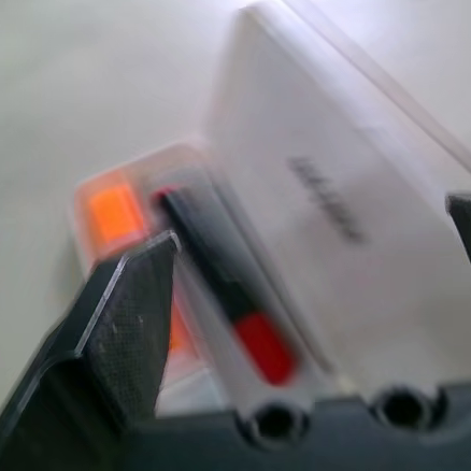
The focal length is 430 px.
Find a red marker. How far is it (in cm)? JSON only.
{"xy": [255, 330], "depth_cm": 19.7}
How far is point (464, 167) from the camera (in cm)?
26.7
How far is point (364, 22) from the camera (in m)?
0.341
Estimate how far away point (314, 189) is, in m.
0.192
